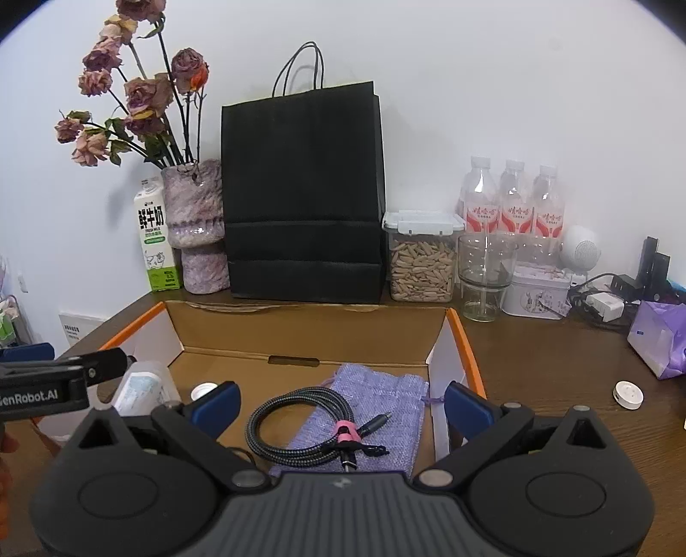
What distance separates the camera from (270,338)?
1.137 feet

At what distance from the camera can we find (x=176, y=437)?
0.067 meters

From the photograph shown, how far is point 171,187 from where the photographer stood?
18.13 inches

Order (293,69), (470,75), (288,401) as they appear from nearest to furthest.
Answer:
(288,401) < (470,75) < (293,69)

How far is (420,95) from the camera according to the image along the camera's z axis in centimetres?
43.6

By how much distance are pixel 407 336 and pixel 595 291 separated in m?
0.420

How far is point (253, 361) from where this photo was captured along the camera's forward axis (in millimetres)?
355

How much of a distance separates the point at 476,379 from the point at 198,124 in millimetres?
566

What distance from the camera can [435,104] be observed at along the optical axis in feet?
1.437

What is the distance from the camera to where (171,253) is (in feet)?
1.839

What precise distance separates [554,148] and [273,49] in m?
0.539

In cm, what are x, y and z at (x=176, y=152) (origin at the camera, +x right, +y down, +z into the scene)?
(-28.1, -26.3, 43.6)

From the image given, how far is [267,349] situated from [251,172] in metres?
0.278

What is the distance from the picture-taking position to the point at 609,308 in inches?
15.04

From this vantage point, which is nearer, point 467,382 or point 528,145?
point 467,382

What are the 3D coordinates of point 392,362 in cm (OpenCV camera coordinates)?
(5.2, 5.7, 33.5)

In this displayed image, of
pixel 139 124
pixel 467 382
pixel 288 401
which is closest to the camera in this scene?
pixel 467 382

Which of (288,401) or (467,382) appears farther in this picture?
(288,401)

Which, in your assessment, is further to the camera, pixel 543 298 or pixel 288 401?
pixel 543 298

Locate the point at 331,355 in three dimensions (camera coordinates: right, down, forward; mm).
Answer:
(-14, 50, 344)

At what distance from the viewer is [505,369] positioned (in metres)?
0.319

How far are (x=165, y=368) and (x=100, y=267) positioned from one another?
0.780 m

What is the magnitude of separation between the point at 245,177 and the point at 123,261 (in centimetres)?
52.8
